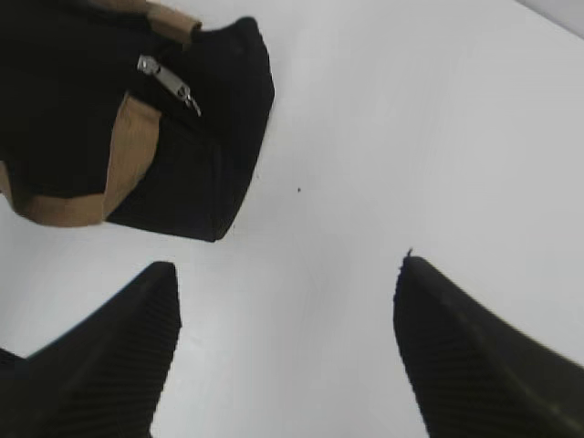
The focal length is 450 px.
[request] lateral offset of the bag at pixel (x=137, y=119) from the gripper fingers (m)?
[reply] left 0.083 m
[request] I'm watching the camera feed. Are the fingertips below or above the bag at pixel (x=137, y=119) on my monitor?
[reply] below
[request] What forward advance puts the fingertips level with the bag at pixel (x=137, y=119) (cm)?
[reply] 15.2 cm
